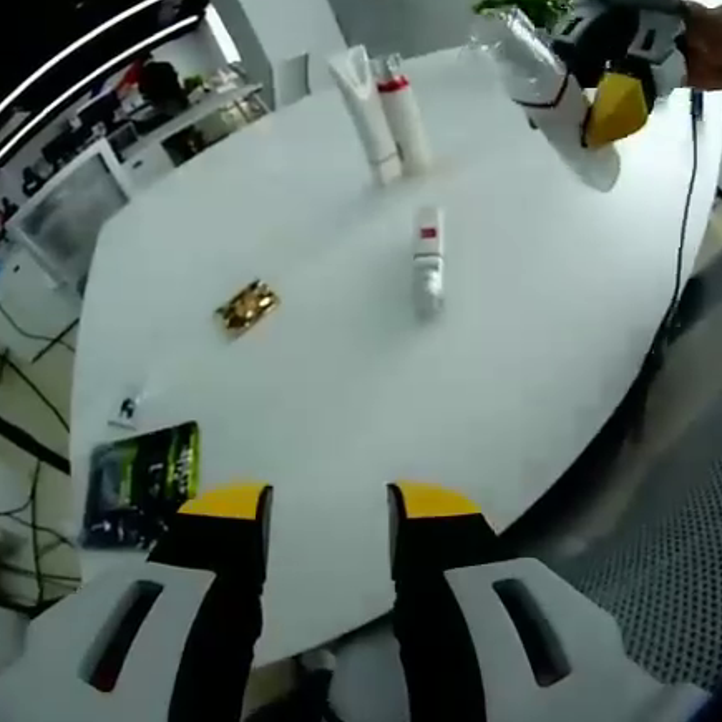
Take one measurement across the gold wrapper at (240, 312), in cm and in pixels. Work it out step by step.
Real span ≈ 6.2 cm
Edges: (224, 326), (269, 289)
Apparent span = √((269 − 224)² + (326 − 289)²) = 58 px
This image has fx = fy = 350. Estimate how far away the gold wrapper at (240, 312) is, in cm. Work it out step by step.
Depth = focal length × real span / apparent span = 350 × 6.2 / 58 = 37.4 cm
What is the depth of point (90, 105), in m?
3.284
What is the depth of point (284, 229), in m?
0.447
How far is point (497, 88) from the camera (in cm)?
58.3
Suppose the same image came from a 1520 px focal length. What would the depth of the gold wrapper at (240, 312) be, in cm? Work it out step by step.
Depth = focal length × real span / apparent span = 1520 × 6.2 / 58 = 162.5 cm
